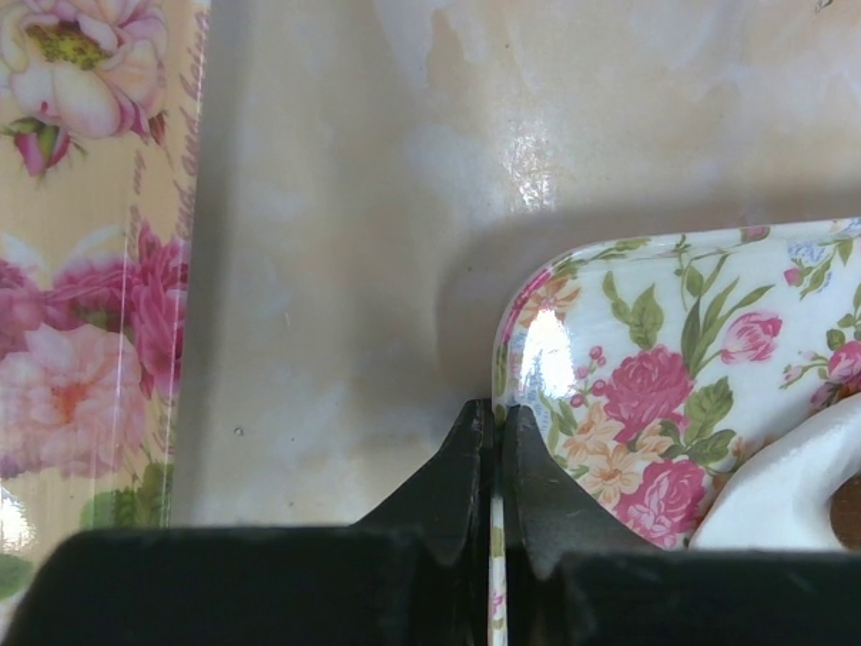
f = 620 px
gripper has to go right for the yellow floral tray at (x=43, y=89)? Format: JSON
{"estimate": false}

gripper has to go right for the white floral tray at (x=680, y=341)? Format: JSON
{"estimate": true}

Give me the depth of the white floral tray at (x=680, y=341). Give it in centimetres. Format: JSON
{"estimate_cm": 15.9}

